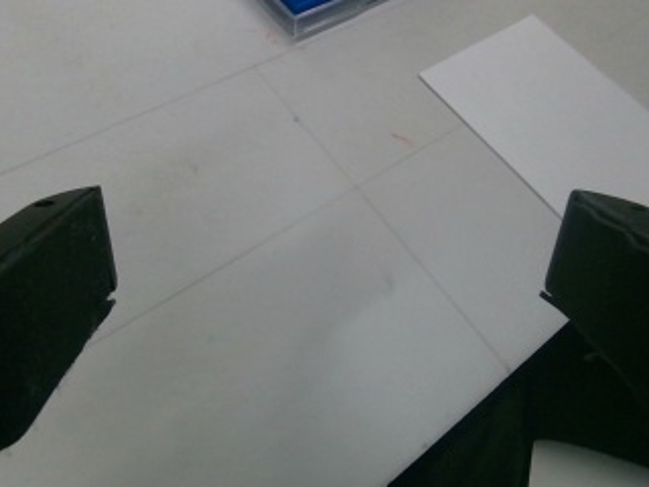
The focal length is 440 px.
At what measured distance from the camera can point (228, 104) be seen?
22.6 centimetres

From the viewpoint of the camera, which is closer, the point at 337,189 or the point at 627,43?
the point at 337,189

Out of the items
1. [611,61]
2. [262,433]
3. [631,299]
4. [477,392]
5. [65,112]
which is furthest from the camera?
[611,61]

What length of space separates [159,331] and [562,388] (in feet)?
0.554

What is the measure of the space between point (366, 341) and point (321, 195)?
7.2 centimetres

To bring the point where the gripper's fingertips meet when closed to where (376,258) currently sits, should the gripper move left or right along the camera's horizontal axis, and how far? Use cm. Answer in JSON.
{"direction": "right", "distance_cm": 2.4}

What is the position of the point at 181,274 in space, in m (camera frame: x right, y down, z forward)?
(-0.060, 0.013, 0.182)

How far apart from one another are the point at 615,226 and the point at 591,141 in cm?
21.2

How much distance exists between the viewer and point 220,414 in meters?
0.163

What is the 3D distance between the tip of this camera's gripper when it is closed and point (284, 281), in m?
0.085

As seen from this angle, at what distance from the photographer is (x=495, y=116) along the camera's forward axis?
25.1 centimetres

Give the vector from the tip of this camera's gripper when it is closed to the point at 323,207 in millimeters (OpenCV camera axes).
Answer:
(1, -12, 100)

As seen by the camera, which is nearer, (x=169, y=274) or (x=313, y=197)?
(x=169, y=274)

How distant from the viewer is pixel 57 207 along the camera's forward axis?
0.074 metres

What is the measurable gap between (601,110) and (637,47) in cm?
7.3

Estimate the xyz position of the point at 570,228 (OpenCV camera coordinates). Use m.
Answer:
(0.047, -0.003, 0.086)

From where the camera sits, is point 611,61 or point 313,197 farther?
point 611,61

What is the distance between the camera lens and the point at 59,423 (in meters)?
0.152

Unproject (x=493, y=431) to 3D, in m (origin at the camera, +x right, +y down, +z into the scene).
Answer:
(0.067, 0.074, 0.177)

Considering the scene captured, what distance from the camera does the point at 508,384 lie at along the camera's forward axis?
187 millimetres

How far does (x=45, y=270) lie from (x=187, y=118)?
16.8 centimetres

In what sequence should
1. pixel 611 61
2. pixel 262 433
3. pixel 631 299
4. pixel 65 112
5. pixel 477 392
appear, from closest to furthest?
pixel 631 299 → pixel 262 433 → pixel 477 392 → pixel 65 112 → pixel 611 61

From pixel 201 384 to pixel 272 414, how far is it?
2.9cm

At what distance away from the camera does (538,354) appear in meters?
0.195

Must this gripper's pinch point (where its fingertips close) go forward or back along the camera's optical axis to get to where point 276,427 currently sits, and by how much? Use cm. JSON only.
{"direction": "forward", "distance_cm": 5.6}

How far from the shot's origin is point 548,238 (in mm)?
221

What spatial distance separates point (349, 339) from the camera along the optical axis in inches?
7.22
